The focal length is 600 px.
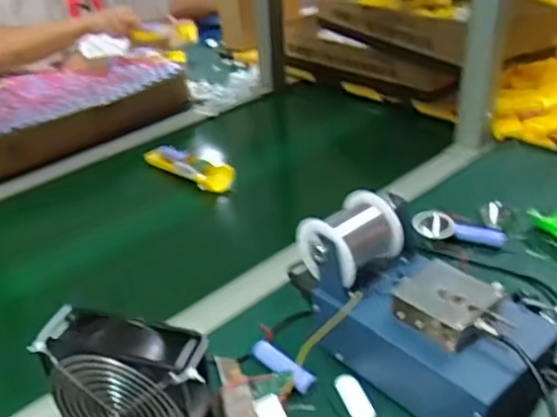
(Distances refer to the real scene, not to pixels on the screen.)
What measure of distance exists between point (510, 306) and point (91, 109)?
0.706m

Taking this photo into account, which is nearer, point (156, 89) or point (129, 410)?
point (129, 410)

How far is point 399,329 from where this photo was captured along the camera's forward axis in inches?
19.44

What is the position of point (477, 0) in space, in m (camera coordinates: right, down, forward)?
(0.260, -0.272, 0.782)

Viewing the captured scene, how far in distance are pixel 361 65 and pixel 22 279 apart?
0.673m

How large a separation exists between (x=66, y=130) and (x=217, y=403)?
0.572 meters

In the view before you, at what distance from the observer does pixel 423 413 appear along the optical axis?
0.484 metres

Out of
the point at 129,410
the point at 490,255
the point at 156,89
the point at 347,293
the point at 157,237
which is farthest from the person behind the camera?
the point at 156,89

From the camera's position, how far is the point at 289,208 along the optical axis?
3.998ft

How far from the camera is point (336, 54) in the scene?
3.656 feet

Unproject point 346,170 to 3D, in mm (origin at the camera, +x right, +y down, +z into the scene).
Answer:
(130, -73, 1139)

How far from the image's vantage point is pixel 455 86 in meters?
0.909

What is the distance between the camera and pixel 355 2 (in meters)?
1.099

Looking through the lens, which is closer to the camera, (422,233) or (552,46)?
(422,233)

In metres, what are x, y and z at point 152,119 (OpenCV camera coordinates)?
(-0.218, -0.155, 1.027)

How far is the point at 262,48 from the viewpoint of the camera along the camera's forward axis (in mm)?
1126

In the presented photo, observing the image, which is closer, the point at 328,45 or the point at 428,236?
the point at 428,236

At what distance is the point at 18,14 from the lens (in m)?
1.484

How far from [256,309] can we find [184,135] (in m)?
0.534

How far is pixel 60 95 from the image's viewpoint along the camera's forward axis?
3.227ft

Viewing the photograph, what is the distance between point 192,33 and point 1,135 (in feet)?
1.872

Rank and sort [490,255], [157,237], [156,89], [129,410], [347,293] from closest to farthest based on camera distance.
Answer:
[129,410]
[347,293]
[490,255]
[157,237]
[156,89]

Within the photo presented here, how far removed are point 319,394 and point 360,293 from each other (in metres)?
0.094
